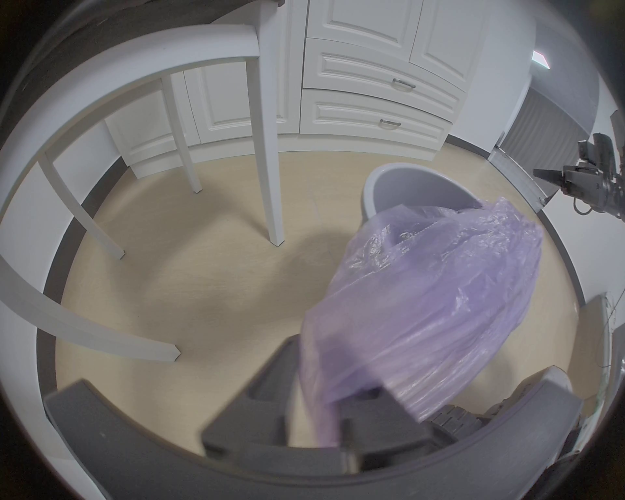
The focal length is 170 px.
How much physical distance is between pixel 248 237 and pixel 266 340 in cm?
24.4

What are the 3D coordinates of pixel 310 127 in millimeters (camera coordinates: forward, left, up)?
(586, 6, 497)

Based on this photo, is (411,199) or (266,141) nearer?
(266,141)

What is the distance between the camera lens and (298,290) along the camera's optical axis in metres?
0.341

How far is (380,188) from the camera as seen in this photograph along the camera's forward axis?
19.1 centimetres

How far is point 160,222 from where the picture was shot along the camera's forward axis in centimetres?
41.1

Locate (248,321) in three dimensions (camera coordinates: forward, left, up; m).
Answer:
(0.297, 0.123, -0.135)

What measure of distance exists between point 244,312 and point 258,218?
0.249m

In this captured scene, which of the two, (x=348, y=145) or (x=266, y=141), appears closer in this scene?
(x=266, y=141)

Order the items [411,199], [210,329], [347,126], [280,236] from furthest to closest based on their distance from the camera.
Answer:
[347,126] > [280,236] > [210,329] > [411,199]

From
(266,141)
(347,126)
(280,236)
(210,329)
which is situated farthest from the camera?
(347,126)

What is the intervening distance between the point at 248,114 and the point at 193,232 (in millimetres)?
468

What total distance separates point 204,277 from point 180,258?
0.098 meters

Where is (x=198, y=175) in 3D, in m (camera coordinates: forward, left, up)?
(0.548, 0.443, 0.294)

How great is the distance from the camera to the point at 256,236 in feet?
1.335

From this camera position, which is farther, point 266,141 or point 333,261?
point 333,261

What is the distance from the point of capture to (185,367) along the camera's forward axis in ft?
0.756

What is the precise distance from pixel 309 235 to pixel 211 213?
29.7 centimetres

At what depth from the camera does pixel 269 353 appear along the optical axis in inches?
10.68

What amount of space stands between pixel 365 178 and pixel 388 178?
45.1 cm

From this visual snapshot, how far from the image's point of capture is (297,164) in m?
0.612

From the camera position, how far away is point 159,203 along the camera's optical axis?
0.457 metres

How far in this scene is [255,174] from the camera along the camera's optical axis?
0.559 metres
